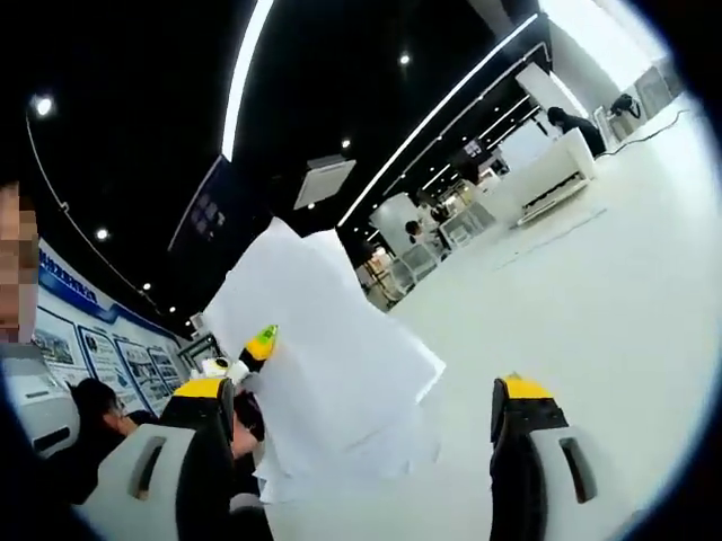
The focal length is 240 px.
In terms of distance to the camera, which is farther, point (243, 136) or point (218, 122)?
point (243, 136)

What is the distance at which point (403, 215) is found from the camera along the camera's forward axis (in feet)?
20.189

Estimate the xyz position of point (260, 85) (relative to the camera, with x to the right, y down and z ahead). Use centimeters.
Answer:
(-95.9, -179.0, 155.8)

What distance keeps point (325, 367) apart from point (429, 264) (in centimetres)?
308.3

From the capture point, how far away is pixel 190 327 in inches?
183.83

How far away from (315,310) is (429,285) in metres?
0.608

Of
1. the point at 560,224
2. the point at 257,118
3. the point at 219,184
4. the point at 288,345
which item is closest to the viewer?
the point at 288,345

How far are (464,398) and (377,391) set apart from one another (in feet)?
0.285

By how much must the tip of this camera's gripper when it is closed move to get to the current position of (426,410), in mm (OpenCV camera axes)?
(52, 76, 68)

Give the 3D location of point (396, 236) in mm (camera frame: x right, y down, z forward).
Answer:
(916, -1001, 6151)

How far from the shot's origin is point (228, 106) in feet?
4.057

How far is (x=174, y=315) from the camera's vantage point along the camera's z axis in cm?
397.7

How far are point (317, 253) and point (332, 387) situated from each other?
15.8 centimetres

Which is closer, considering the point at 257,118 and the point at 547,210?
the point at 547,210

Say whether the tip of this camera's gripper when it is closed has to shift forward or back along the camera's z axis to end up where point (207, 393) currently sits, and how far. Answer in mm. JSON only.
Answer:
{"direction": "back", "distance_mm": 53}

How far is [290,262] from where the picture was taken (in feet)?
0.956

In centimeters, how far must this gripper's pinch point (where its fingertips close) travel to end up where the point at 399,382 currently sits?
10.6

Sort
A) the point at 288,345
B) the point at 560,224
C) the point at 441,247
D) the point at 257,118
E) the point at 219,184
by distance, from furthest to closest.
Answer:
the point at 441,247, the point at 257,118, the point at 219,184, the point at 560,224, the point at 288,345

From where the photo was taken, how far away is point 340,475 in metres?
0.164

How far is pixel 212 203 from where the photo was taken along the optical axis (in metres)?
0.767

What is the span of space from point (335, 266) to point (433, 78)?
398.1 cm

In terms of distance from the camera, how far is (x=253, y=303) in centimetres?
29.8

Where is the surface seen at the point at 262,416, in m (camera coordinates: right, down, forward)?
(-0.137, 0.196, 0.264)

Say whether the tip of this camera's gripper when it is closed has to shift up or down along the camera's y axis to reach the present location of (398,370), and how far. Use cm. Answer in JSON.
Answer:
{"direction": "down", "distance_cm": 4.1}

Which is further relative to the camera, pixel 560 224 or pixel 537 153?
pixel 537 153

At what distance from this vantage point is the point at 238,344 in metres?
0.293

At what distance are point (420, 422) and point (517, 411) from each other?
0.144 m
